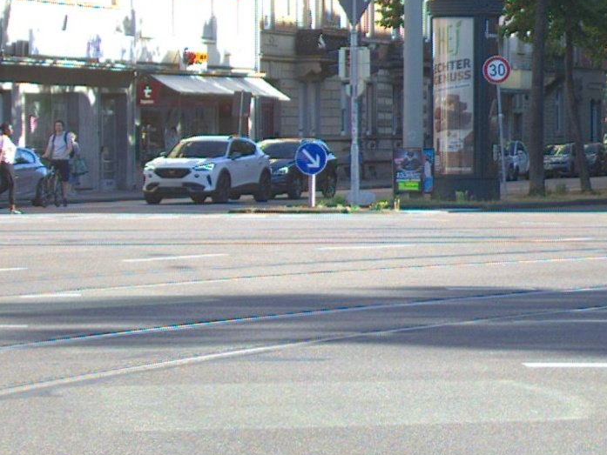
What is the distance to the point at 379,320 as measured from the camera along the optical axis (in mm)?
20242

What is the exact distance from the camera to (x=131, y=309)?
2131cm

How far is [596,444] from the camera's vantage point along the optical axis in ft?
43.5

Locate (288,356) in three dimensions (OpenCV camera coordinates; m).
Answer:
(-0.09, 0.75, 17.50)

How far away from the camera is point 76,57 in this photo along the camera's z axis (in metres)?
79.3

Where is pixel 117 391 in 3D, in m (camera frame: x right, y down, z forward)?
(-0.95, 0.83, 15.27)

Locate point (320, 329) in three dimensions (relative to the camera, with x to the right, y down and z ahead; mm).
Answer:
(108, 659, 19529)

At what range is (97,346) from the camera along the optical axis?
717 inches

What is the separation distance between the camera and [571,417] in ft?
46.6

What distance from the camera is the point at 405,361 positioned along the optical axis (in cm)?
1710

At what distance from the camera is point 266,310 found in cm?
2125

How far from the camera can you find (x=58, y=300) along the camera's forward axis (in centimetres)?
2250
